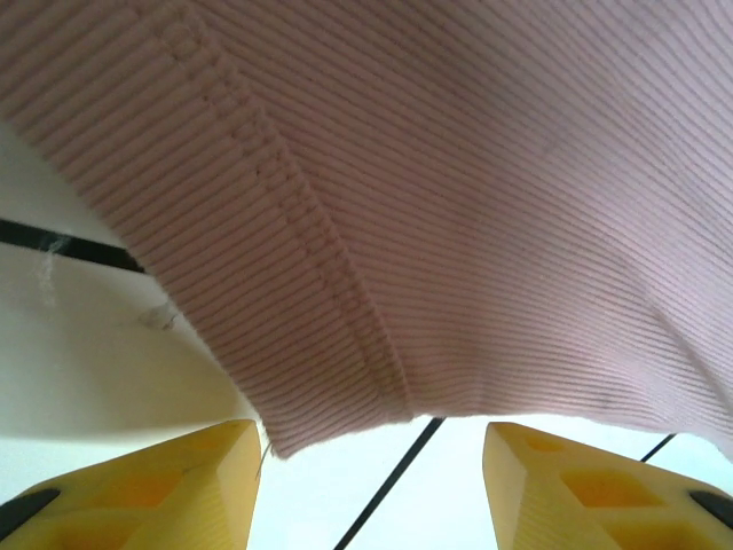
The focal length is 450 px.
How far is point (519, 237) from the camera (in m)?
0.09
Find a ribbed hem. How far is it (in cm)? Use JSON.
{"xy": [123, 91], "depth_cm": 5.7}
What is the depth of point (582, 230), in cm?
9.0
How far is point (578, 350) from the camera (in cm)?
10.9
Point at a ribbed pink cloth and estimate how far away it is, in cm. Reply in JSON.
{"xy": [408, 209], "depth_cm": 7.8}
